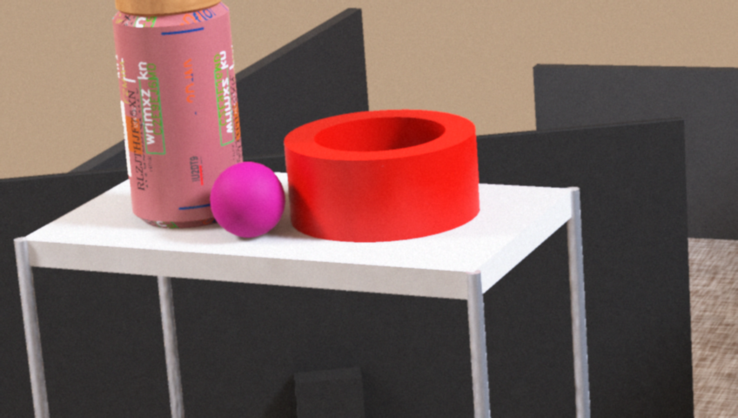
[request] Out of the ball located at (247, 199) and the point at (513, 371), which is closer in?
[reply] The ball located at (247, 199).
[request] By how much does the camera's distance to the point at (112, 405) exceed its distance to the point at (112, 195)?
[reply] Approx. 1.7 feet.
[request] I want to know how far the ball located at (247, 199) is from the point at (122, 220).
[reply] Approx. 0.4 feet.
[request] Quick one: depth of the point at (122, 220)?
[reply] Approx. 4.6 feet.
